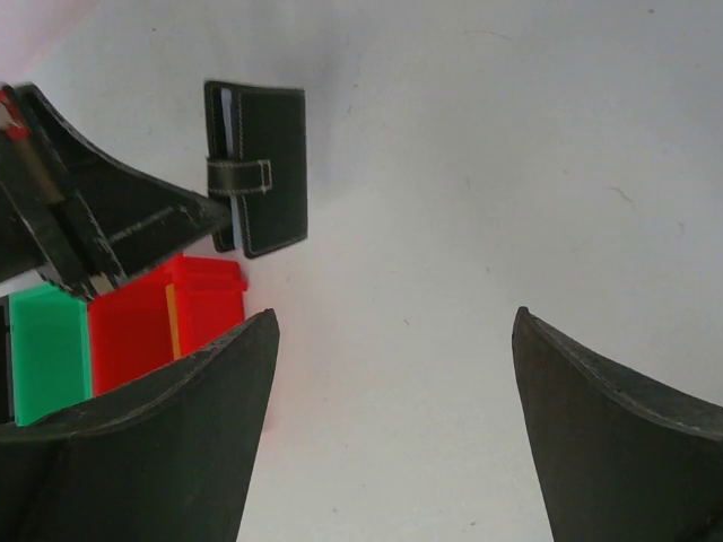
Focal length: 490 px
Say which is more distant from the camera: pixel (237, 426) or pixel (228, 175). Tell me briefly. Pixel (228, 175) lies farther out.
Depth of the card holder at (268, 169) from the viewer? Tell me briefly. Maybe 31.8 centimetres.
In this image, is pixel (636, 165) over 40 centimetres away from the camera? no
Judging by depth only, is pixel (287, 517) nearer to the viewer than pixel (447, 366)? no
